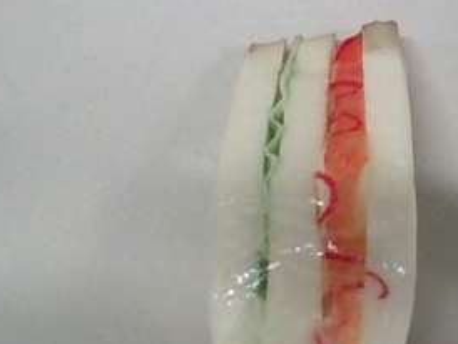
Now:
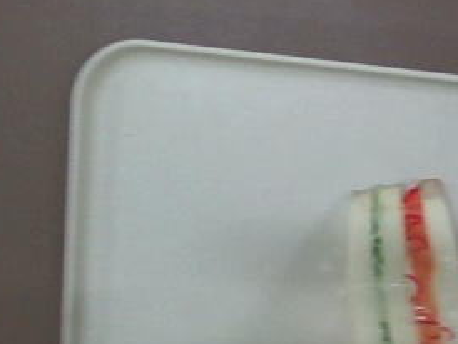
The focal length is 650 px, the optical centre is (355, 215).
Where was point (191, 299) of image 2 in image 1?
[12, 218]
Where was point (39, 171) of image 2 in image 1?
out of view
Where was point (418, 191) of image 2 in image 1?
[359, 41]
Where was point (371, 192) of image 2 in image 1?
[282, 46]
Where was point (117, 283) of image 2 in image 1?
out of view
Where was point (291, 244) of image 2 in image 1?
[160, 132]
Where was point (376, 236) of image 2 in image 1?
[281, 108]
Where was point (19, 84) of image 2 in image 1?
out of view
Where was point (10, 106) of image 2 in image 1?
out of view
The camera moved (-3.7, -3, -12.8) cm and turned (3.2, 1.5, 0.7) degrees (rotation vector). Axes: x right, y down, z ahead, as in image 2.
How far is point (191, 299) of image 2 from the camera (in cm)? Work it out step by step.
Match in image 1: (12, 218)
Lens distortion: small
Without the rotation = (12, 218) rotated by (-3.2, -1.5, -0.7) degrees = (-11, 259)
Parallax in x = -11 - 191 = -202 px
Pixels from centre = -11 - 355 = -366 px
Depth = (focal length · move right - pixels from centre · move ahead) / parallax = (650 · (-3.7) - (-366) · (-12.8)) / (-202) = (-2405 - 4684.8) / (-202) = -7089.8 / (-202) = 35.1 cm
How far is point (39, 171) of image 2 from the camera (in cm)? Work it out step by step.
Match in image 1: out of view, so can't triangulate
Estimated depth ≈ 34.2 cm
